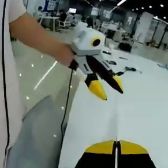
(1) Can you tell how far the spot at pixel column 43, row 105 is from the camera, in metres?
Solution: The spot at pixel column 43, row 105 sits about 0.45m away.
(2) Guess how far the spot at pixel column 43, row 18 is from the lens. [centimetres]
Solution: Depth: 500cm.
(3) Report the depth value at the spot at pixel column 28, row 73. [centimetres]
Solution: Looks like 274cm.
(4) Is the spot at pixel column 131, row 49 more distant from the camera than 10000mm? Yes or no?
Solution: No.
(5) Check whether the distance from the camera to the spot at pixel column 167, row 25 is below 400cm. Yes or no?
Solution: No.
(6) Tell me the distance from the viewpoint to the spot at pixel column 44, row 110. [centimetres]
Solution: Its depth is about 45cm.
